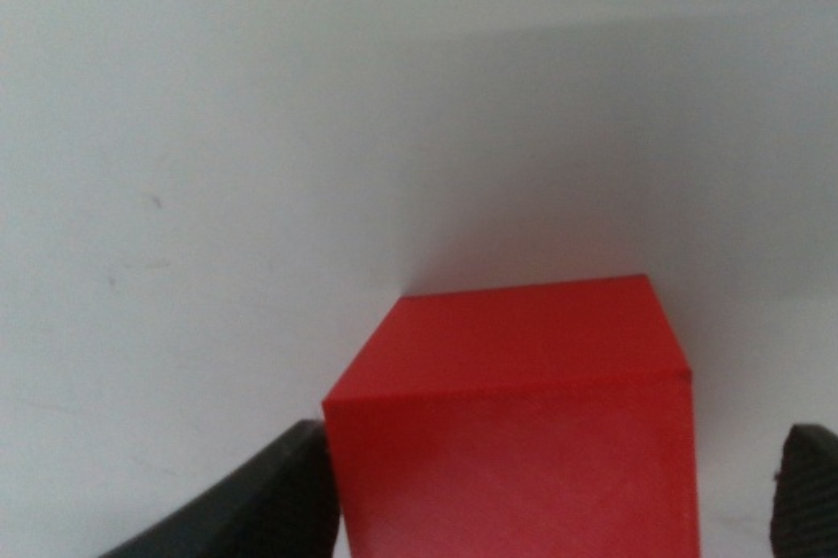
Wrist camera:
From the camera's perspective on the wrist, up or down to point at the red cube located at (515, 428)?
Answer: up
What left-right shift would put the TCP in line with the red cube located at (515, 428), in cm?
Answer: left by 0.6
